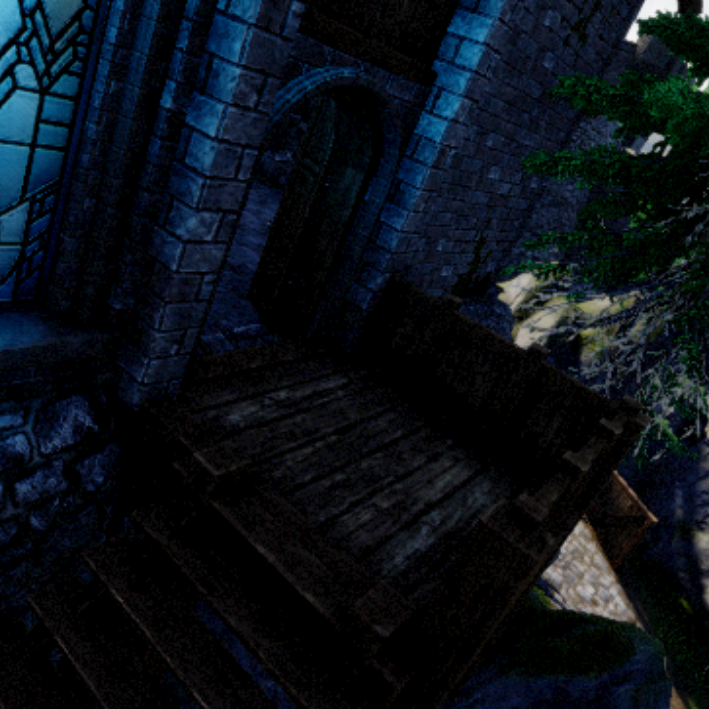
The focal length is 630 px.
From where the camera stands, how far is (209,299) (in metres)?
5.10

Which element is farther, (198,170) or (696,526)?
(696,526)

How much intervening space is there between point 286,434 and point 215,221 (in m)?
1.99

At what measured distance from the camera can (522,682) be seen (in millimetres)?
7062

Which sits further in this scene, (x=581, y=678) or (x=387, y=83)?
(x=581, y=678)

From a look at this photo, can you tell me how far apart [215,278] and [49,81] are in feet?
6.50

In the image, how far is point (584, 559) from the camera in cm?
1873

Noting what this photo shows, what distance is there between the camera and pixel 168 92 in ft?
12.8

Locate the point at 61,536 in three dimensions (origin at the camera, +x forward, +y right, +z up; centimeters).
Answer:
(467, -227, -139)

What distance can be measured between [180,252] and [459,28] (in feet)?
12.3

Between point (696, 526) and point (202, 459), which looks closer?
point (202, 459)

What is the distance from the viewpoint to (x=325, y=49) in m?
4.77

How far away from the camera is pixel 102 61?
353 cm

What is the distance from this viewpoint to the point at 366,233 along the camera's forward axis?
21.6 feet

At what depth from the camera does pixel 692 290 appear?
24.3ft

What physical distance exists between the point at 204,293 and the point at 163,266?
1.36ft

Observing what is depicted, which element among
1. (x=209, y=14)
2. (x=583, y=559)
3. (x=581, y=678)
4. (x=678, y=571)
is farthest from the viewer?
(x=678, y=571)

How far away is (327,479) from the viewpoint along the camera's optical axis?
5084 mm

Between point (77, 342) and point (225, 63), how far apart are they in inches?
85.2

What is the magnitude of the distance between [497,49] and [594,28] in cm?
366

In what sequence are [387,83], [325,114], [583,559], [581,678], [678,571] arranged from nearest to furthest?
[387,83] < [325,114] < [581,678] < [583,559] < [678,571]

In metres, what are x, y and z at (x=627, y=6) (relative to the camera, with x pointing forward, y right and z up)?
(9.39, 3.96, 5.13)

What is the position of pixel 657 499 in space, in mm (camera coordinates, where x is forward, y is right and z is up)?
(24130, 10825, -5184)
